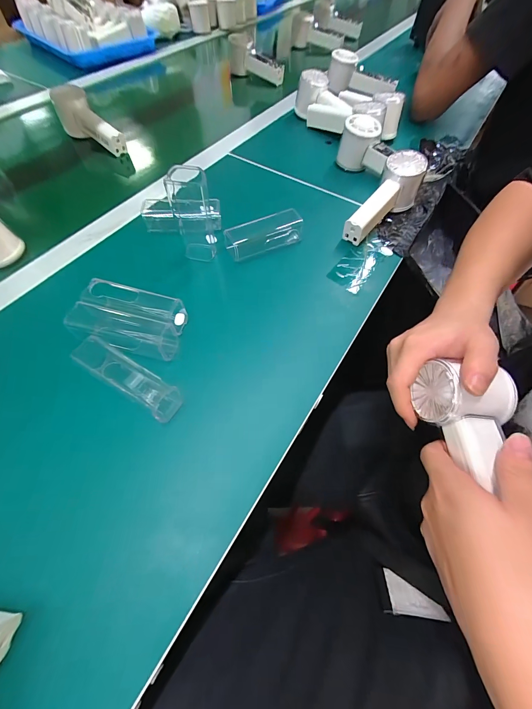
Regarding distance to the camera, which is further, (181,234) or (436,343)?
(181,234)

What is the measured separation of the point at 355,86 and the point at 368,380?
0.636m

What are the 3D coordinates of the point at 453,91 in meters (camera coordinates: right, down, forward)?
(0.347, -0.488, 0.519)

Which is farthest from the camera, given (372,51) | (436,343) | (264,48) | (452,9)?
(264,48)

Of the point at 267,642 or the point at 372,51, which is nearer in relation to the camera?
the point at 267,642

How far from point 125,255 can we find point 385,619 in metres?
0.505

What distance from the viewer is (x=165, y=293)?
36.7 cm

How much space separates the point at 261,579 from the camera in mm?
296

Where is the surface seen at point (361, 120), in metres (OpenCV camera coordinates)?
(0.151, -0.368, 0.441)

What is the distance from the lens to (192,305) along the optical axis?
1.237 ft

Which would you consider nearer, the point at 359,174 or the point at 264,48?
the point at 359,174

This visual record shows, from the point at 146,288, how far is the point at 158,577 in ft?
1.026

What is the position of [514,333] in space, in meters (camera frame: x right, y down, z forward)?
(0.507, -0.044, 0.573)

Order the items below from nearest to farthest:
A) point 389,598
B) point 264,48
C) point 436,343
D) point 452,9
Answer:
point 436,343 → point 389,598 → point 452,9 → point 264,48

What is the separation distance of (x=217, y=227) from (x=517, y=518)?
0.415 metres

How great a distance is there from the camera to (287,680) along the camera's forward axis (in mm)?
231

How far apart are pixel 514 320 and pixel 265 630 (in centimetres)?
67.9

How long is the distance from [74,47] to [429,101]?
0.918 m

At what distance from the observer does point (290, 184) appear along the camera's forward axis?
1.541 feet

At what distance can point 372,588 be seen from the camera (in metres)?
0.295

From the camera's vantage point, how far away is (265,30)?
1031mm

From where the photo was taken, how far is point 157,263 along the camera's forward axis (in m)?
0.368

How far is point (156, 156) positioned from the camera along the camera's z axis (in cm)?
114.0
